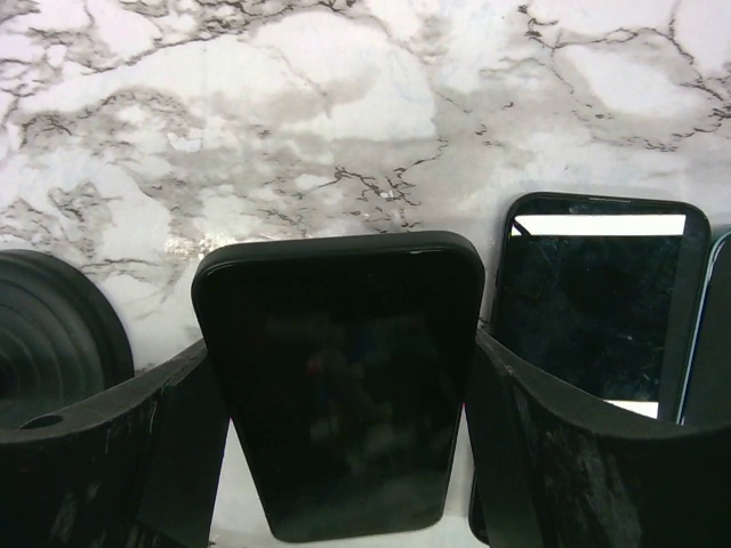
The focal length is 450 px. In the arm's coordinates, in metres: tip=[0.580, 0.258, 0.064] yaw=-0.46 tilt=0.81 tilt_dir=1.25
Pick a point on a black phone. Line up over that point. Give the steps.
Black phone: pixel (706, 402)
Where the gripper would land: (350, 335)
Error right in the picture: about 0.129 m
Error up in the picture: about -0.031 m
Picture right, in the arm's axes = (cos(yaw), sin(yaw)) = (cos(-0.46), sin(-0.46)) = (0.896, -0.444)
Picture up, in the arm's axes = (-sin(yaw), cos(yaw)) = (0.444, 0.896)
Move = error right * picture right + error up * picture up = 0.129 * (0.896, -0.444) + (-0.031) * (0.444, 0.896) = (0.102, -0.085) m
Goal = tip + move = (0.580, 0.258) + (0.102, -0.085) = (0.682, 0.173) m
Length of the move = sqrt(0.102^2 + (-0.085)^2) = 0.133 m
Lined up before moving (within 0.02 m)? 0.133 >= 0.02, so no
